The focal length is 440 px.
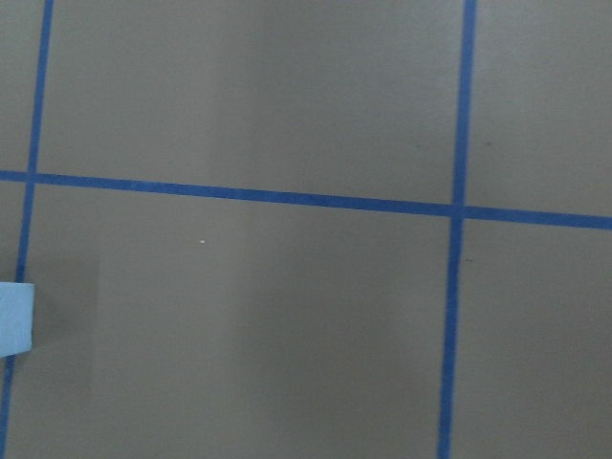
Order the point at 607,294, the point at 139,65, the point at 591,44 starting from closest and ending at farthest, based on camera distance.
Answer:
1. the point at 607,294
2. the point at 591,44
3. the point at 139,65

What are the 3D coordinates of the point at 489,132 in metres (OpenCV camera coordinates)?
(0.152, -0.080, 0.368)

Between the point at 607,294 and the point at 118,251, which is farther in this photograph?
the point at 118,251

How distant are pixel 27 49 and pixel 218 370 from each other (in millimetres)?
382

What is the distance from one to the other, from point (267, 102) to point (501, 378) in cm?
30.7

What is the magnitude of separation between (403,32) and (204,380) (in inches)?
14.23

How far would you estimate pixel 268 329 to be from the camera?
39.4 centimetres

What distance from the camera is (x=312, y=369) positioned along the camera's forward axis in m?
0.383

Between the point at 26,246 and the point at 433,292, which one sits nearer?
the point at 433,292

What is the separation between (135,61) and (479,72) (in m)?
0.323

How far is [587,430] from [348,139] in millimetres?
299

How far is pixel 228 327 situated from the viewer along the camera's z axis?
40.1 centimetres

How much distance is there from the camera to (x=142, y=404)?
1.358 feet

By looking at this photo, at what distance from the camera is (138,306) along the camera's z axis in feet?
1.345

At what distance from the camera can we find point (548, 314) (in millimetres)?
346

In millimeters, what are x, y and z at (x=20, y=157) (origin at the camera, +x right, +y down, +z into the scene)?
(-287, -71, 441)

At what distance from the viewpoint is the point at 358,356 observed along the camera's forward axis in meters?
0.373

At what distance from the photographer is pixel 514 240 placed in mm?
354

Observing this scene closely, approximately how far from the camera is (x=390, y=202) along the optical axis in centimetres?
37.9

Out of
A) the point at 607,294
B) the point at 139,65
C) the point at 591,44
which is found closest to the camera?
the point at 607,294

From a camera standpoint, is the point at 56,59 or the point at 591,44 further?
the point at 56,59

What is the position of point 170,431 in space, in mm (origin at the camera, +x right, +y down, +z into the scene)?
(-126, 189, 408)

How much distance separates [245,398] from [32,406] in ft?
0.723
